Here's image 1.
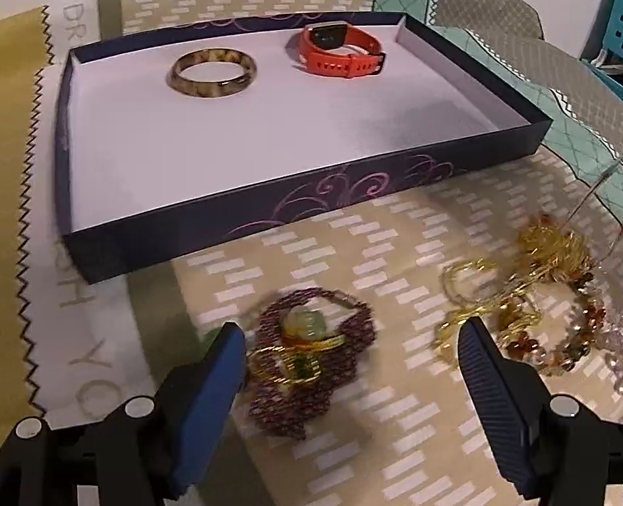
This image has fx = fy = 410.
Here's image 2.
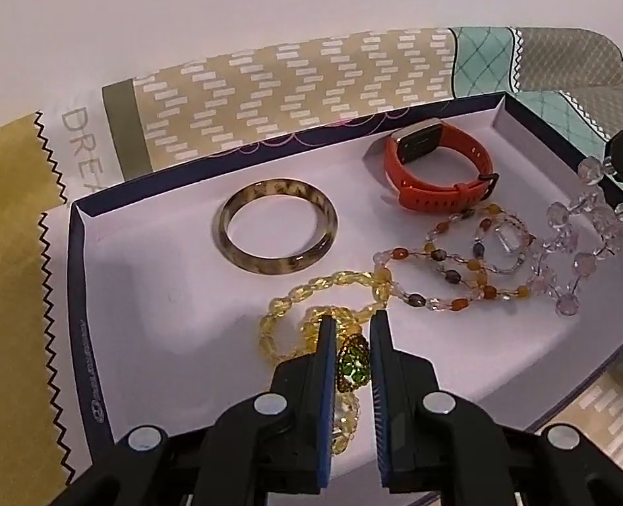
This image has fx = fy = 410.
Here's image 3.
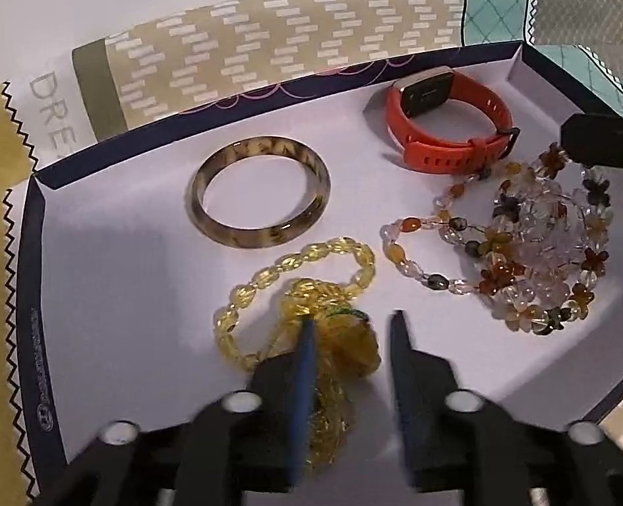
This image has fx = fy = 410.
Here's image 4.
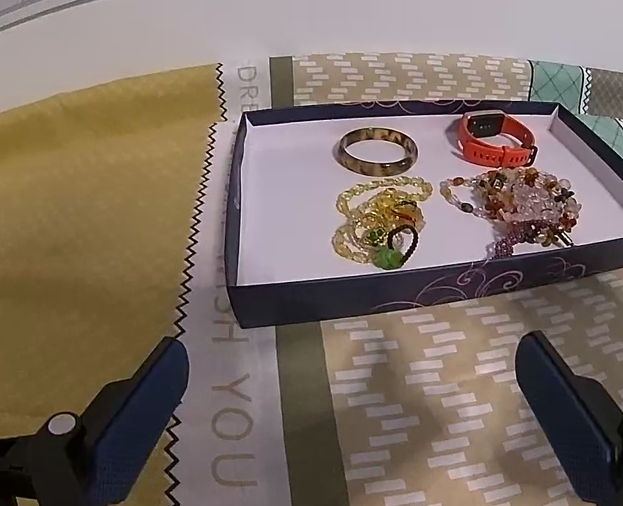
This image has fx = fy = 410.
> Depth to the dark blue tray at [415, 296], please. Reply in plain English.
It's about 19.7 cm away.
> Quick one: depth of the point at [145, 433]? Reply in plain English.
The camera is 8.5 cm from the point at [145, 433].
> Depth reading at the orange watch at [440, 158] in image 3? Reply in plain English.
The depth is 17.4 cm.
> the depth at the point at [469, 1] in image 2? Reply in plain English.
Close to 30.6 cm.
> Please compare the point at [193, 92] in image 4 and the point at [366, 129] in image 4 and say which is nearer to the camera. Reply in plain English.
The point at [366, 129] in image 4 is nearer the lens.
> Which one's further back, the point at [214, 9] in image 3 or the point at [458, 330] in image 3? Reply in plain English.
That would be the point at [214, 9] in image 3.
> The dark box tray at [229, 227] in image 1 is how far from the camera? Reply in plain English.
Roughly 17.3 cm.
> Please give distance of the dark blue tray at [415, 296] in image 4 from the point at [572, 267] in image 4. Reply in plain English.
About 9.7 cm apart.
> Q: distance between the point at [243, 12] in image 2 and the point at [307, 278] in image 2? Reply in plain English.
Roughly 19.7 cm.
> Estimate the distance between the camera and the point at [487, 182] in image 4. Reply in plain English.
The depth is 25.7 cm.
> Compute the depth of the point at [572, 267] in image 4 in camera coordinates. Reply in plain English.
Estimated at 19.7 cm.
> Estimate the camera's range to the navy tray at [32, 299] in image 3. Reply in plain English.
Maybe 12.8 cm.
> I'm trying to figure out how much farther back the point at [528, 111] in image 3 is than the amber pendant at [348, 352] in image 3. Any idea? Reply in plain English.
The point at [528, 111] in image 3 is farther by 8.8 cm.
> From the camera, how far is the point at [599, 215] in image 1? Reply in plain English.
About 22.7 cm.
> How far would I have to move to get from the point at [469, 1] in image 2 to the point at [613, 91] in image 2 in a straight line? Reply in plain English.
Around 20.3 cm, point to point.
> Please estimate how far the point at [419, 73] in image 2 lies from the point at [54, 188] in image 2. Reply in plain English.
Straight line: 31.2 cm.
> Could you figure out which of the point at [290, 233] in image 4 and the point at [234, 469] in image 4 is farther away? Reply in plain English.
I think the point at [290, 233] in image 4.
